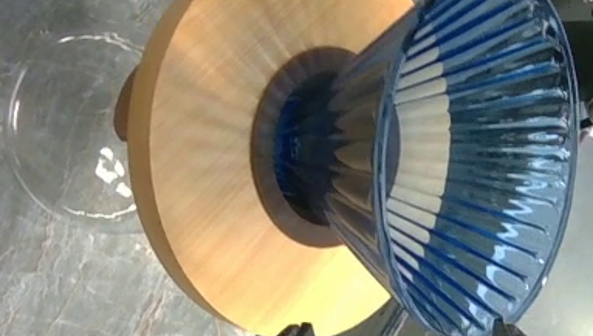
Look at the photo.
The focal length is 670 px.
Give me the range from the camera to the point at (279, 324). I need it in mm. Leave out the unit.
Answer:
199
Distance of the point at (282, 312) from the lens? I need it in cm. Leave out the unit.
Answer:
20.0
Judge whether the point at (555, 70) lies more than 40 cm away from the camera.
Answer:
No.
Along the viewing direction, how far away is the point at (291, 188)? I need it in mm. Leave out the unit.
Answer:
197
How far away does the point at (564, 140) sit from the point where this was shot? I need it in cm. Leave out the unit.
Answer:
18.7
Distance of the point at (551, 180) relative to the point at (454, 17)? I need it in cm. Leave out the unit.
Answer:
5.9
